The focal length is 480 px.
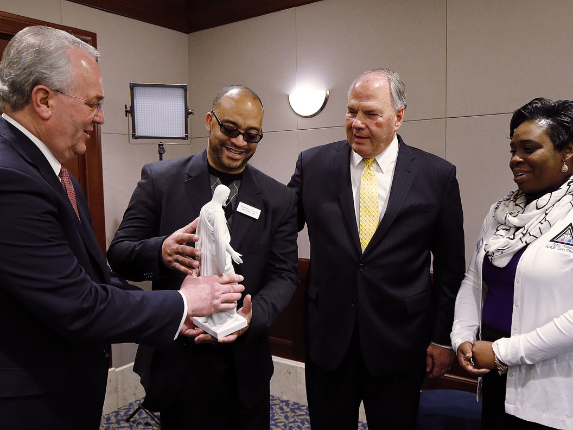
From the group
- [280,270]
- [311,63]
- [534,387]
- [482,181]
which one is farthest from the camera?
[311,63]

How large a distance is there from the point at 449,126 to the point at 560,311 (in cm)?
176

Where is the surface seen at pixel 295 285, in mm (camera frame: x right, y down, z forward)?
(41, 302, 2045)

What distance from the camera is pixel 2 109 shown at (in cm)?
133

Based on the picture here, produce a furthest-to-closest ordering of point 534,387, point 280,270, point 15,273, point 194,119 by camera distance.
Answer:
1. point 194,119
2. point 280,270
3. point 534,387
4. point 15,273

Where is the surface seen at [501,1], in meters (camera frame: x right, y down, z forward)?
(1.31, -1.29, 2.90)

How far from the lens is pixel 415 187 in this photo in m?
2.07

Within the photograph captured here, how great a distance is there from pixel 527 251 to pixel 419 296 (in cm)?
51

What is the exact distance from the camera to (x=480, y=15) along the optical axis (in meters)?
2.98

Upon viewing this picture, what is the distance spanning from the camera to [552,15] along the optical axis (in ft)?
9.03

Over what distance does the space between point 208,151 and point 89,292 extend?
92cm

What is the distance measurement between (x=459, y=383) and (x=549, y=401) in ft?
5.16

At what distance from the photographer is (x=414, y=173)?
6.88ft

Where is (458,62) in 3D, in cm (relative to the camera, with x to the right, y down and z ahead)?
(111, -98, 308)

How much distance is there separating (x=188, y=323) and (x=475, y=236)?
2085 mm

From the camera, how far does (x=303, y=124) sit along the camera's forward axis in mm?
3830

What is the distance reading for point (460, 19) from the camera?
3051 mm

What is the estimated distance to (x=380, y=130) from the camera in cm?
209

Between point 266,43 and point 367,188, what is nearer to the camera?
point 367,188

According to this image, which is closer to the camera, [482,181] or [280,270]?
[280,270]

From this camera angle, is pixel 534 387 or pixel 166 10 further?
pixel 166 10

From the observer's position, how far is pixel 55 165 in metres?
1.39

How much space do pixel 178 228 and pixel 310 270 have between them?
686 millimetres
